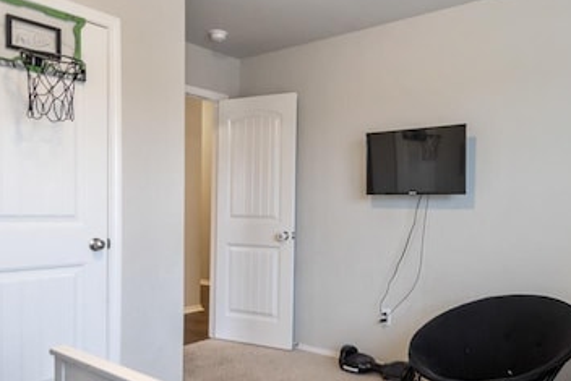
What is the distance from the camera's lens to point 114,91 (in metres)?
2.69

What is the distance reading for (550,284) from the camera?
8.89 feet

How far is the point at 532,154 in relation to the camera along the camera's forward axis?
9.14 ft

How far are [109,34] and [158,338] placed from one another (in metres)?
1.71

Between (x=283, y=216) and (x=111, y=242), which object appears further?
(x=283, y=216)

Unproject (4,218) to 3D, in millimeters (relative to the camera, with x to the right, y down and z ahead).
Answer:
(-1255, 122, 2344)

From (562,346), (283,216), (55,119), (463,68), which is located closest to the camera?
(562,346)

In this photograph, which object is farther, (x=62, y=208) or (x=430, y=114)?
(x=430, y=114)

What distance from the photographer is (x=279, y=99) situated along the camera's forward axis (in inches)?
156

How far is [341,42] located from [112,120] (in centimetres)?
190

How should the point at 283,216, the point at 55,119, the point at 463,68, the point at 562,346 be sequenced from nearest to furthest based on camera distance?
the point at 562,346 → the point at 55,119 → the point at 463,68 → the point at 283,216

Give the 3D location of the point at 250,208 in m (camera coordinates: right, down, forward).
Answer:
(-0.28, 0.15, 4.16)

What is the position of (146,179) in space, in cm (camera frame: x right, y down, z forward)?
(-77, -7, 286)

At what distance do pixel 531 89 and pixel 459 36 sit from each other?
0.61m

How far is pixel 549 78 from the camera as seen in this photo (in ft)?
8.90

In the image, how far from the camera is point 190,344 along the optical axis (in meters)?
4.18

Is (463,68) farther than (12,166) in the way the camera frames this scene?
Yes

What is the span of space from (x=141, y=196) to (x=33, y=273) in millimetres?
656

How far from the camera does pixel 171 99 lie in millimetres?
2968

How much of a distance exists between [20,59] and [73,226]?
0.82 metres

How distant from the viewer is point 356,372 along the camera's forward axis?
3396 mm

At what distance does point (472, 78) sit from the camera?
3048 mm

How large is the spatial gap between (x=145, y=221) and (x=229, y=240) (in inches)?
56.9
